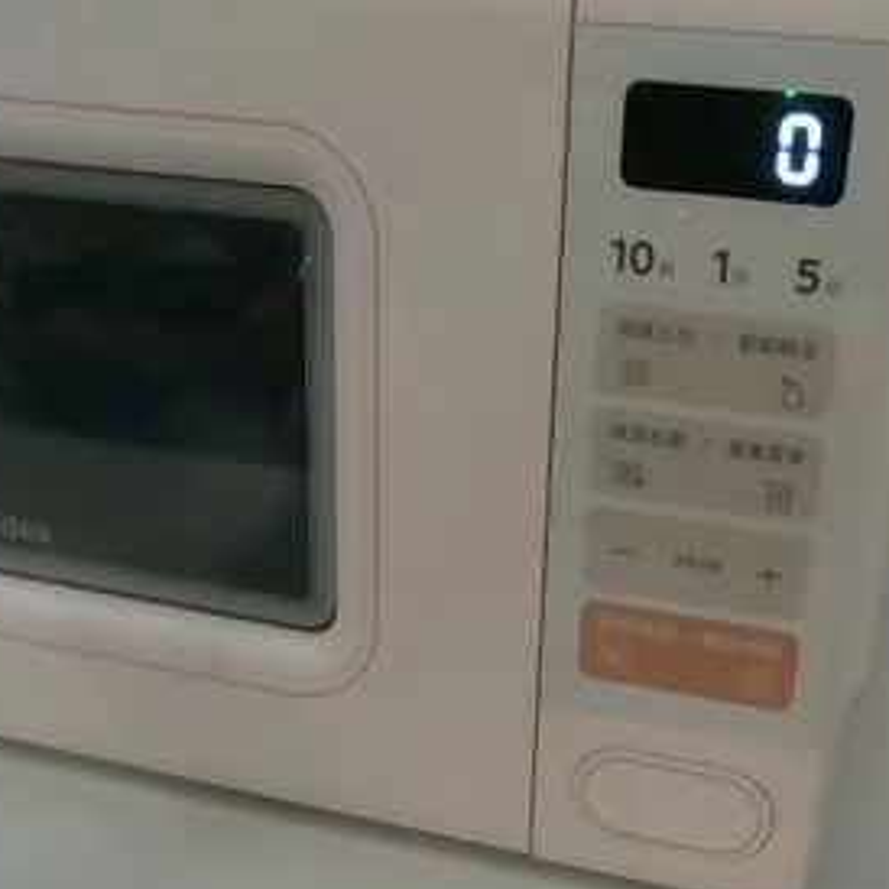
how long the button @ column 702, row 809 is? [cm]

5.6 cm.

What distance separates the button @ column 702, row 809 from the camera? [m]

0.358 m.

